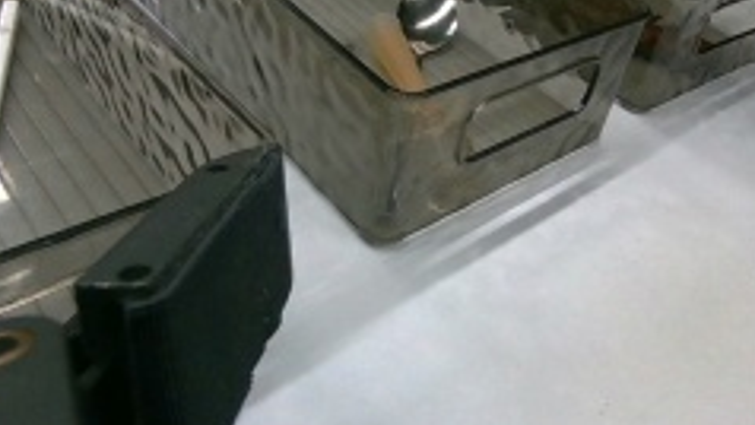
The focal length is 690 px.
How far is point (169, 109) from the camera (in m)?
0.247
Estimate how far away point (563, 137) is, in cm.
33.1
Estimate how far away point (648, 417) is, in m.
0.238
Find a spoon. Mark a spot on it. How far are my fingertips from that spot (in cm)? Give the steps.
Where the fingertips would meet: pixel (536, 182), depth ≈ 11.4 cm
Spoon: pixel (426, 11), depth ≈ 37.9 cm
Ahead = object depth - fingertip depth = 37.9 - 11.4 = 26.5 cm
Right of the fingertips ≈ -3.8 cm
Down from the fingertips ≈ -7.7 cm
Distance = sqrt(ahead^2 + right^2 + down^2) = sqrt(26.5^2 + (-3.8)^2 + (-7.7)^2) = 27.9 cm
